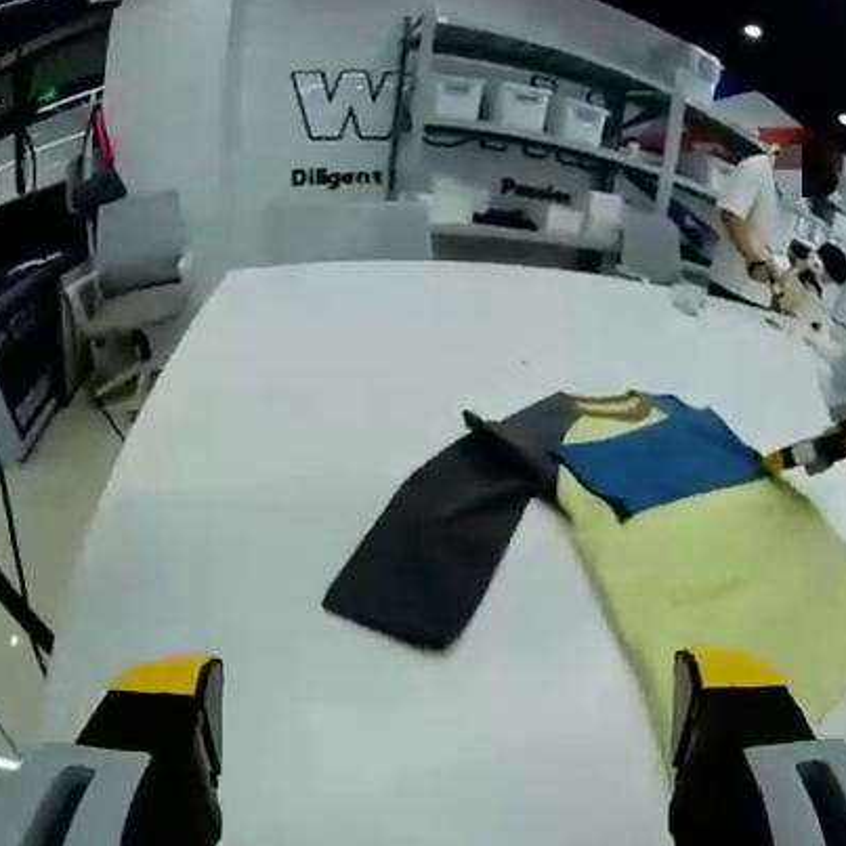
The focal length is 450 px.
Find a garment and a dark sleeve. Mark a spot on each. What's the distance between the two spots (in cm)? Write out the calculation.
Garment: at (748, 194), depth ≈ 114.4 cm
Dark sleeve: at (416, 578), depth ≈ 28.1 cm
Difference in the image plane ≈ 162.6 cm
Depth difference = 114.4 − 28.1 = 86.3 cm
Total distance = √(difference in the image plane² + depth difference²) = √(162.6² + 86.3²) = 184.1 cm
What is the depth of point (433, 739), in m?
0.206
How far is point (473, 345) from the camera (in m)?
0.617
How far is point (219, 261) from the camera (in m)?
2.018
